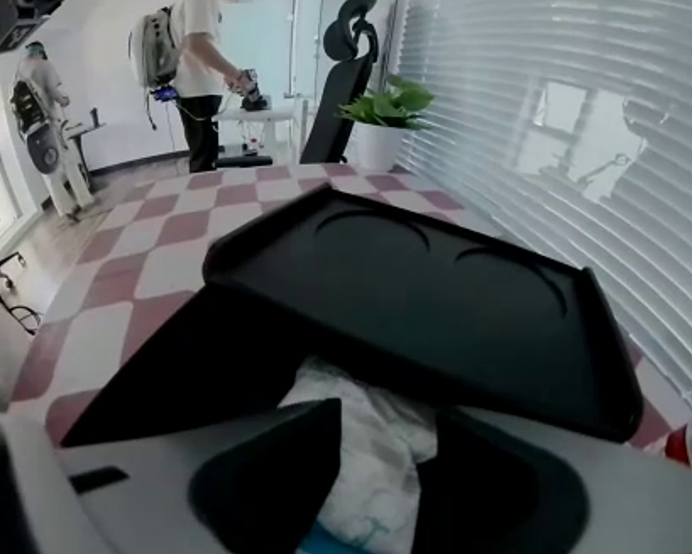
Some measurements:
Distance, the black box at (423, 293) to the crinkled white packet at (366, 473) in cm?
9.9
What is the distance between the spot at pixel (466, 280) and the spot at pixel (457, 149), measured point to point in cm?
45.3
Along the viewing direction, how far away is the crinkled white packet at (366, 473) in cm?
9.6
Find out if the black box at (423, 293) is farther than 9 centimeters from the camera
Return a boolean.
true
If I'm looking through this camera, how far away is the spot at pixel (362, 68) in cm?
49.6
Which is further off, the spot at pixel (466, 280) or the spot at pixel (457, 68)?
spot at pixel (457, 68)
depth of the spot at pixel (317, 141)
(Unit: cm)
78.8
